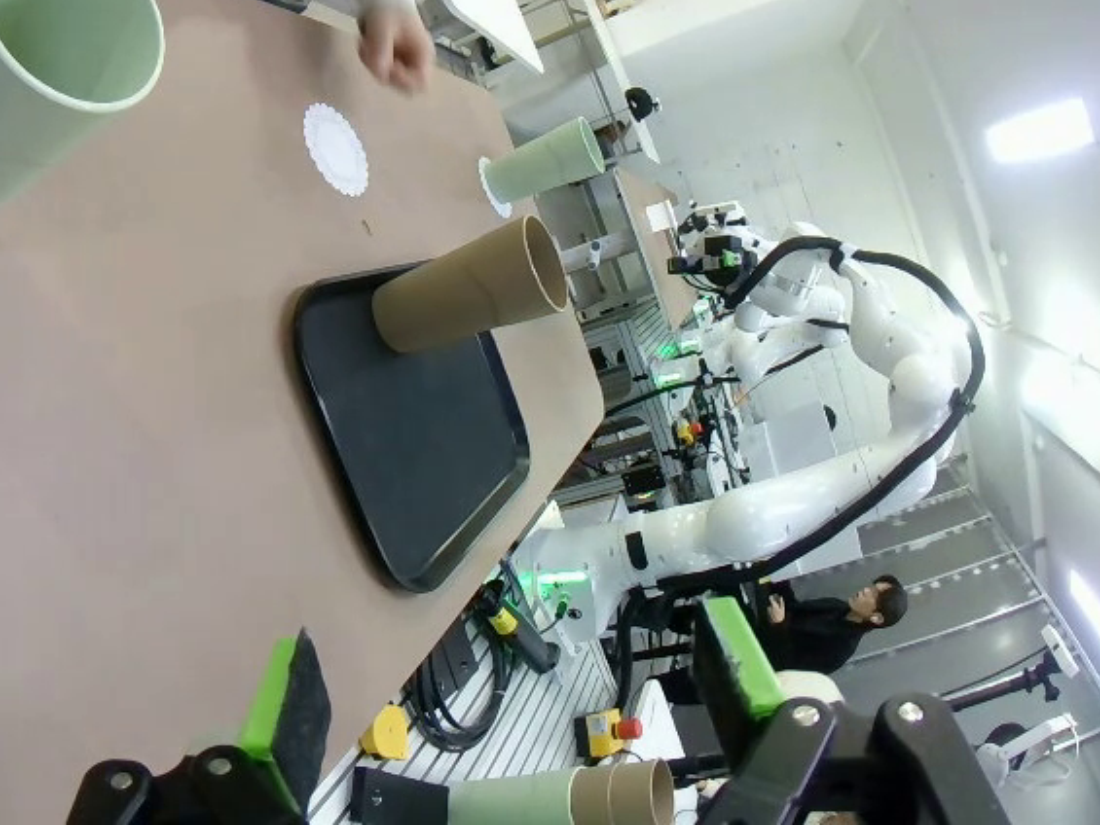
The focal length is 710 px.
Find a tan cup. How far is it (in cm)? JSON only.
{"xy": [503, 279], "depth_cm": 55.0}
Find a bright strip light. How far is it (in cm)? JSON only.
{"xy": [1056, 129], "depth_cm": 235.0}
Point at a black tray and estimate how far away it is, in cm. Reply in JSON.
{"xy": [425, 430], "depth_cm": 64.0}
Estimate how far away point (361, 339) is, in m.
0.586
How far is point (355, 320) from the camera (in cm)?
58.6
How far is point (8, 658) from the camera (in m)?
0.238
